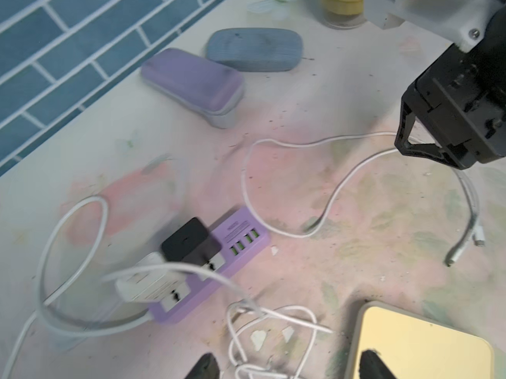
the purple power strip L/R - Left
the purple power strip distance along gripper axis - 211 millimetres
